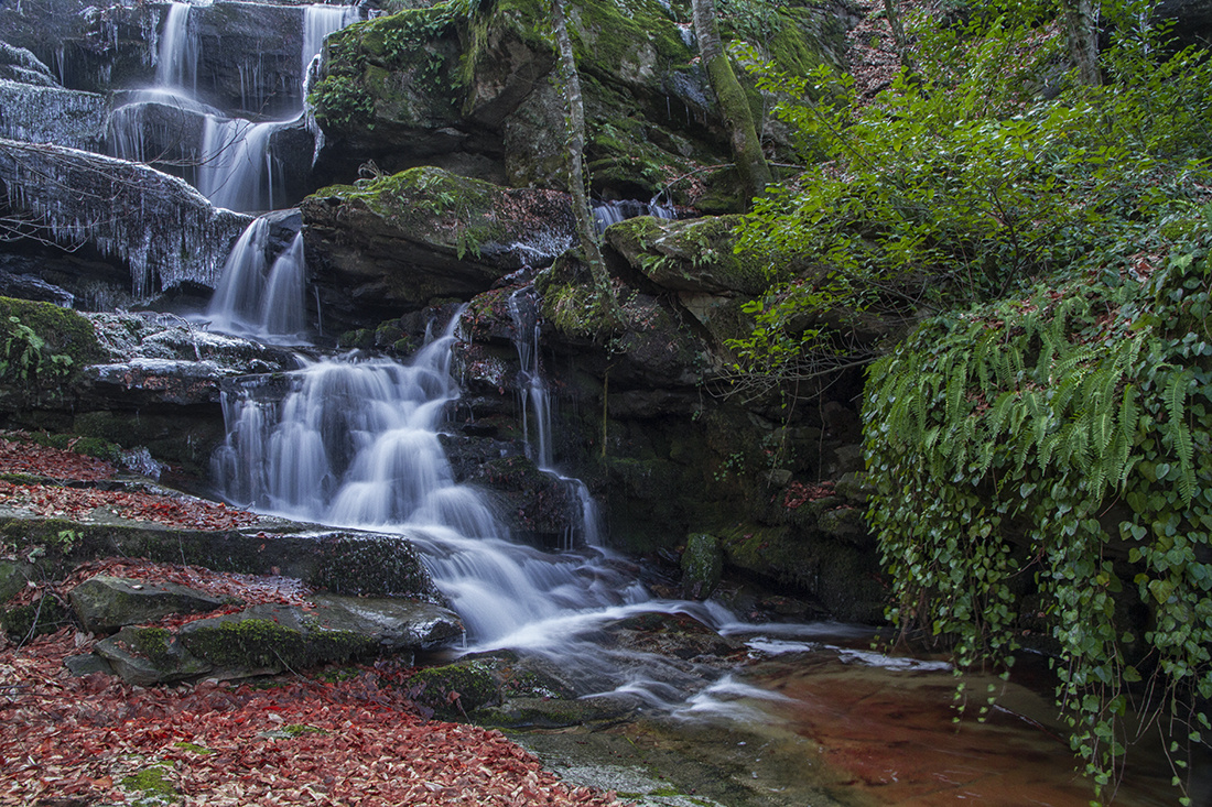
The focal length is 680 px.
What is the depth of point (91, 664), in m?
4.523
